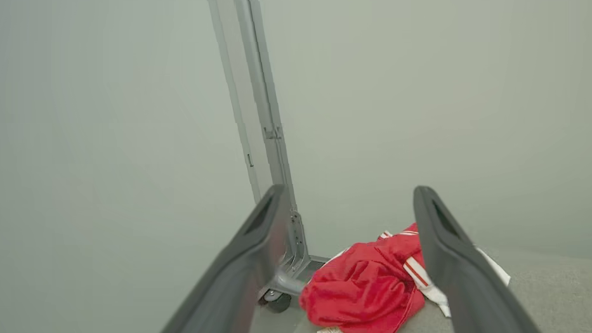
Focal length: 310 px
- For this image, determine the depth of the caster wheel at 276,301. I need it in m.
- 0.913 m
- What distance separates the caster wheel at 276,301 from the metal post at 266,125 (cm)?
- 51.7 cm
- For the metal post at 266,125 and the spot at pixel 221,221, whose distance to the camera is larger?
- the metal post at 266,125
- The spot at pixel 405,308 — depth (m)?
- 0.342 m
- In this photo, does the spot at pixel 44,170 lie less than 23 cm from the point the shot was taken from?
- no
